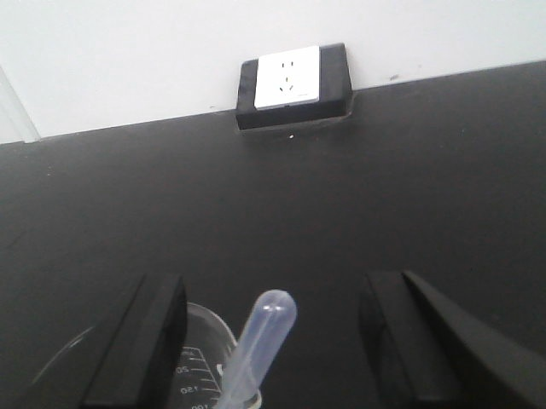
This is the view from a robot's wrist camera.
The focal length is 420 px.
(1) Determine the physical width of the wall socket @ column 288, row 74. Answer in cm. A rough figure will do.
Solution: roughly 9 cm
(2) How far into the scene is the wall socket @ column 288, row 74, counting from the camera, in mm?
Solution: roughly 564 mm
